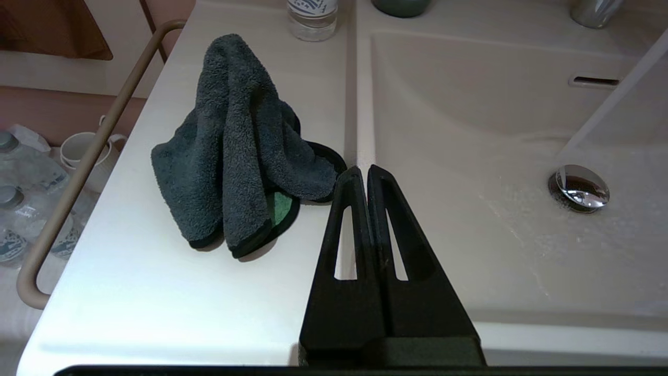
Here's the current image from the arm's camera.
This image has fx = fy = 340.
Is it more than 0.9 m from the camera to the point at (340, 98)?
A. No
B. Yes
A
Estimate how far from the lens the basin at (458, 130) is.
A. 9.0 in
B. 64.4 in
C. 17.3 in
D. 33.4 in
C
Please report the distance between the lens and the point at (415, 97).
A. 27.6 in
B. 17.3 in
B
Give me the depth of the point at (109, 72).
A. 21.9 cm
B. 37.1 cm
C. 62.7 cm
C
